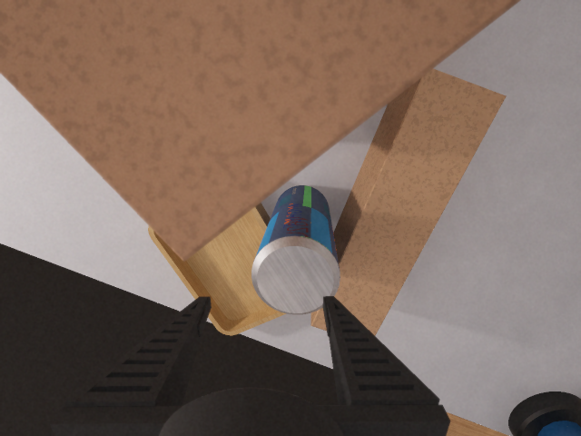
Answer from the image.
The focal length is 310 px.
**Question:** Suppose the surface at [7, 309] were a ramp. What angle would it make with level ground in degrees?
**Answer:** 90

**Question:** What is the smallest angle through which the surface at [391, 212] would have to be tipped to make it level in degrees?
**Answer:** 0

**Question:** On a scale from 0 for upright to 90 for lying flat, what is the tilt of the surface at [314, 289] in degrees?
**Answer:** 90

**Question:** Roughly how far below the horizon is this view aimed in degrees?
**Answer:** 70

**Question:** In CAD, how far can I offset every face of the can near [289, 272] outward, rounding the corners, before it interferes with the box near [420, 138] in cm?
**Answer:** 1.1

